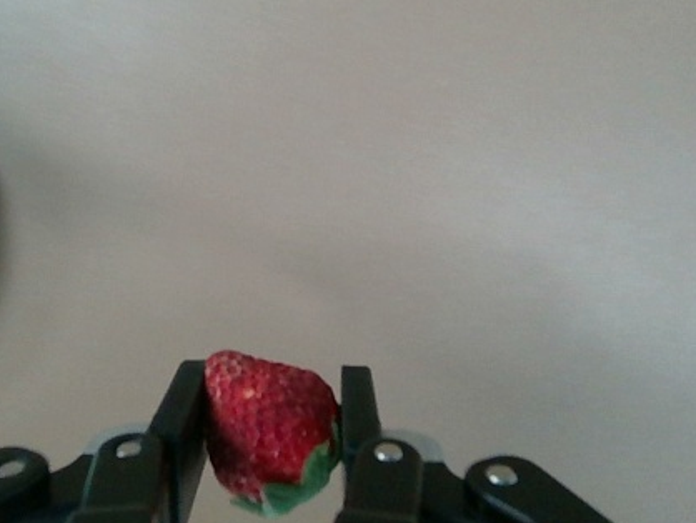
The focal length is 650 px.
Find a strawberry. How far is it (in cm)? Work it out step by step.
Location: (268, 428)
Opposite edges: (273, 362), (273, 515)
Size in pixels = 515 − 362 = 153 px
Real size ≈ 3.2 cm
Distance = focal length × real size / size in pixels = 650 × 3.2 / 153 = 13.6 cm
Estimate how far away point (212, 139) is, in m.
0.35
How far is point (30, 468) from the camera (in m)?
0.11
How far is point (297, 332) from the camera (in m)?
0.36
